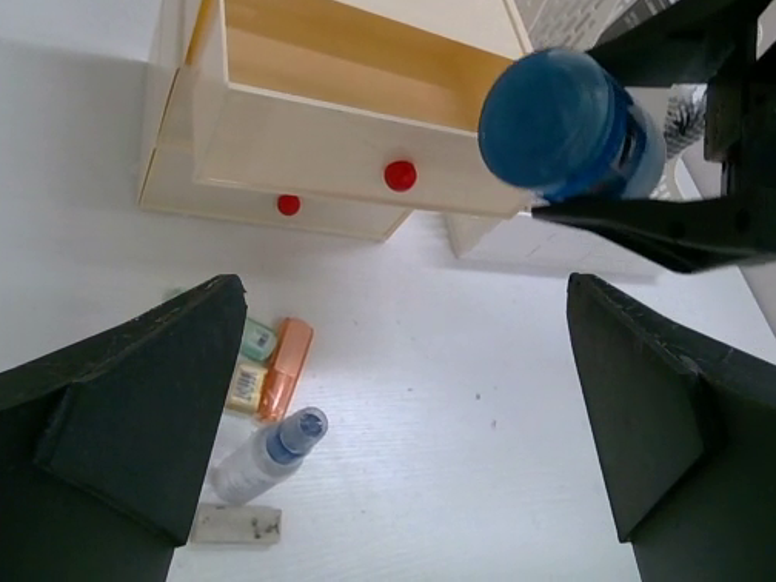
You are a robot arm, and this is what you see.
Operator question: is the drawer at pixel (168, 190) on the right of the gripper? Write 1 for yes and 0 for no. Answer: 0
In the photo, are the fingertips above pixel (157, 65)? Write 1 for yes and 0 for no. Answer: 0.
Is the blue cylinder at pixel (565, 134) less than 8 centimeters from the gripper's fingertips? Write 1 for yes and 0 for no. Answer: 0
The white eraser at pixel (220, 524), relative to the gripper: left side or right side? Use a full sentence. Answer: To line up with the white eraser at pixel (220, 524), the gripper must shift left.
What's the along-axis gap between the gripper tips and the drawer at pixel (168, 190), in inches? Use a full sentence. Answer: The axial distance from the jaws to the drawer at pixel (168, 190) is 9.0 inches.
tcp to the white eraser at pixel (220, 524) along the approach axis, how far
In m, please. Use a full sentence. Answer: The gripper's remaining advance to be level with the white eraser at pixel (220, 524) is 0.008 meters.
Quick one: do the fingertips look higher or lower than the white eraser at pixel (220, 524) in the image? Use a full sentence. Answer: The fingertips are higher in the image.
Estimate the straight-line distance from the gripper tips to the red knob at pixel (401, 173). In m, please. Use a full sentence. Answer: The gap between the jaw tips and the red knob at pixel (401, 173) is about 0.204 meters.
